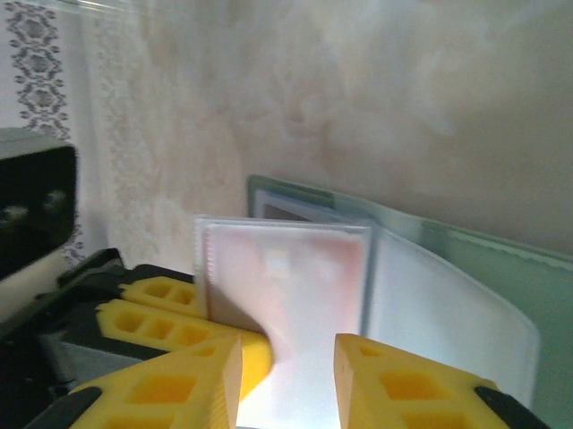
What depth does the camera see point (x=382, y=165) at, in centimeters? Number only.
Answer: 12.4
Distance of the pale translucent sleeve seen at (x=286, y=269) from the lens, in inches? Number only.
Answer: 4.8
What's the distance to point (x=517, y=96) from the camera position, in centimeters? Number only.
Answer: 8.8
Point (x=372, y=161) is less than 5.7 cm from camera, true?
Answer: No
